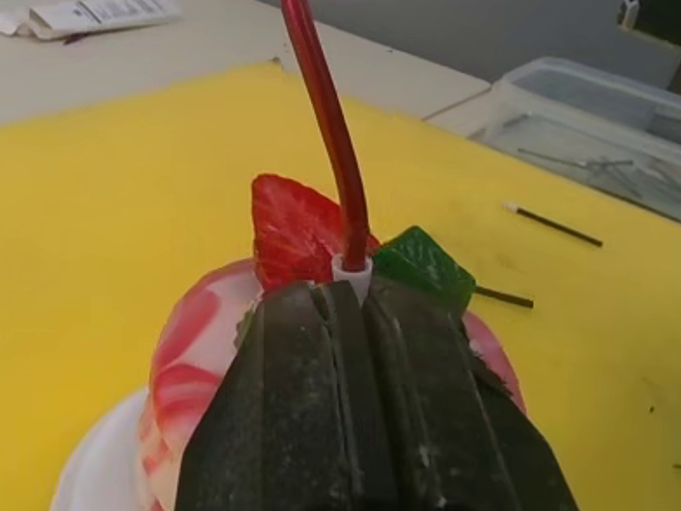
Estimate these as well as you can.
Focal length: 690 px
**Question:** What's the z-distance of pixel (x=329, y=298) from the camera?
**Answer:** 0.079 metres

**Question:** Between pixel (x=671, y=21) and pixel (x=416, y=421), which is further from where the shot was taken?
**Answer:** pixel (x=671, y=21)

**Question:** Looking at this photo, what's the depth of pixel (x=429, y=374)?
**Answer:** 0.068 metres

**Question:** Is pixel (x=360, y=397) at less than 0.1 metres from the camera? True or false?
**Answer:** true

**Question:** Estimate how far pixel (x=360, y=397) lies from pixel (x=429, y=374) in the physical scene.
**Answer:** 0.007 metres

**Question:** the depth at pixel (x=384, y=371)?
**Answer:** 0.069 metres

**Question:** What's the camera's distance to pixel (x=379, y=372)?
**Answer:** 0.070 metres

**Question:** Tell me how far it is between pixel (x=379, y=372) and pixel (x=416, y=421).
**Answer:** 0.008 metres

